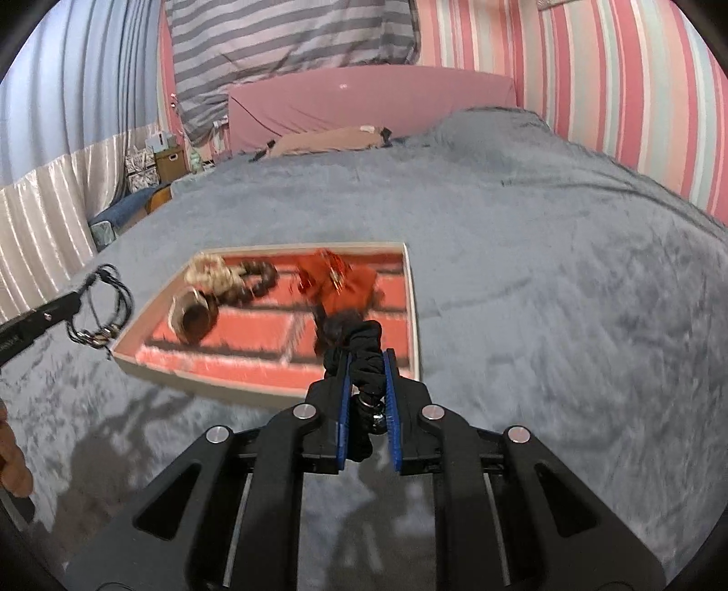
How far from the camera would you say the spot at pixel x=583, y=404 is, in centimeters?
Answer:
17.9 cm
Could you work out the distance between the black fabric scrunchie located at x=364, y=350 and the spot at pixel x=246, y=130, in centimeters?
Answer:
204.1 cm
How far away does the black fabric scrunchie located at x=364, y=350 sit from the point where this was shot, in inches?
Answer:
4.6 in
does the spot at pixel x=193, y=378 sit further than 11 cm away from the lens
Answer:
yes
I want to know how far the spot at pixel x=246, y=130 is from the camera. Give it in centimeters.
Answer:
160.6 cm
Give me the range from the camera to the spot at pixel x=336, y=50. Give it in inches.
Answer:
53.1 in
